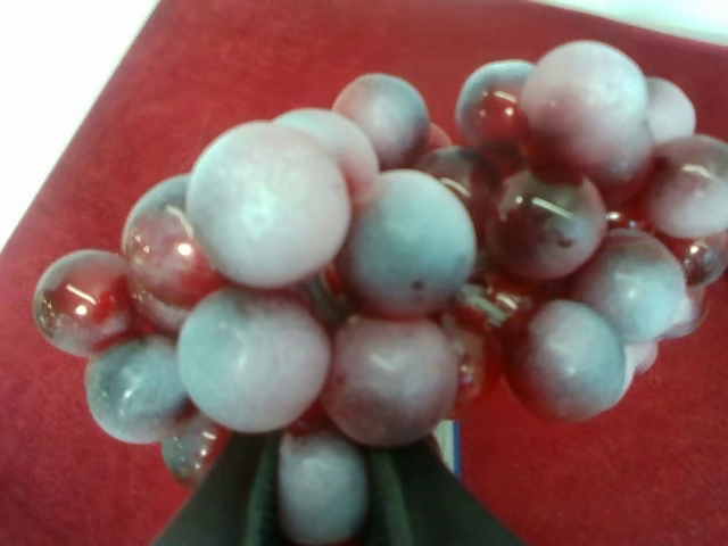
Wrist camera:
Prompt: Tell me how far into the scene point 63,91 sits, measured from the camera.
Response: The depth is 68.6 cm.

Prompt: How far is it from point 518,486 over to point 63,91?
Response: 56.6 cm or so.

Prompt: Hey, which is nearer the camera, point 567,446 or point 0,304?
Response: Point 567,446, I think.

Prompt: Any idea how far point 72,192 is from point 567,446?
Response: Around 48.9 cm, point to point.

Prompt: From the camera, how far is point 539,518?
Response: It's roughly 39.1 cm from the lens.

Prompt: depth of point 518,486
Response: About 40.1 cm.

Prompt: how far is it point 505,481 to point 539,518
Response: roughly 2.7 cm

